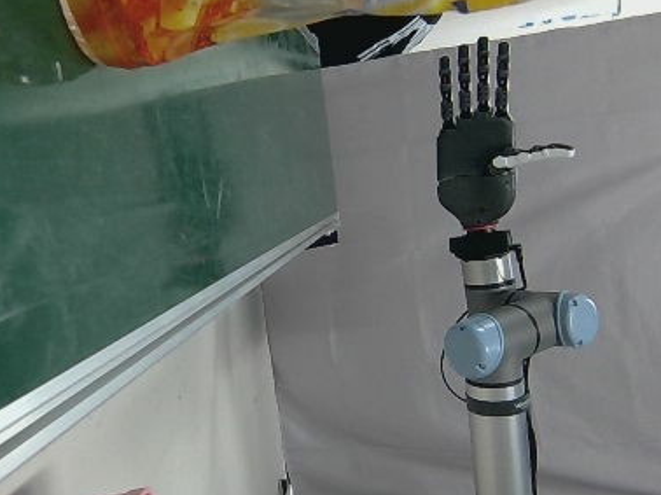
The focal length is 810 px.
[INFO] depth at pixel (619,252): 150 cm
[INFO] distance between pixel (53,256) and pixel (296,0): 13 cm
[INFO] closest between pixel (296,0) and pixel (660,427): Pixel (296,0)
[INFO] closer one (pixel (53,256), pixel (516,481)): Pixel (53,256)
